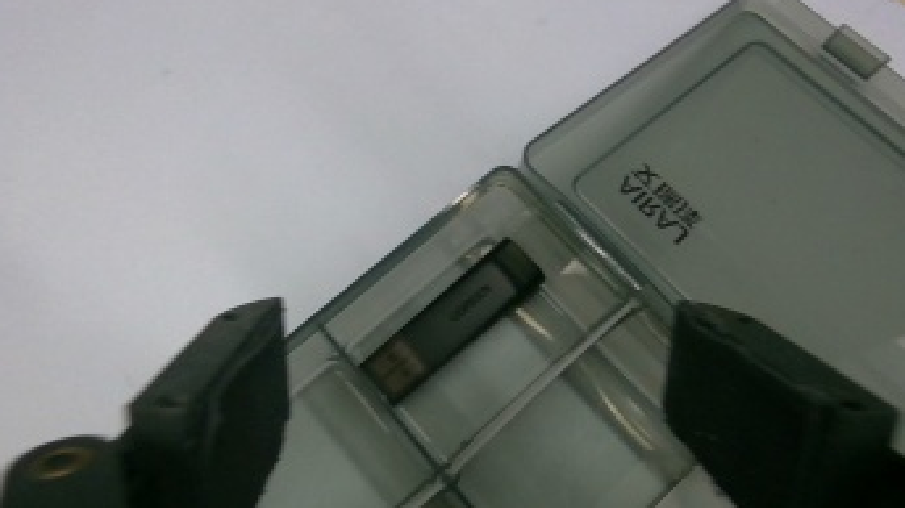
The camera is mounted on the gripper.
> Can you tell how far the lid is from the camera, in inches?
roughly 7.3 inches
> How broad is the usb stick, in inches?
roughly 0.7 inches
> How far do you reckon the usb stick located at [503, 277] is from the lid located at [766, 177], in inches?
roughly 3.8 inches
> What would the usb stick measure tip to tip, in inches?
roughly 2.3 inches
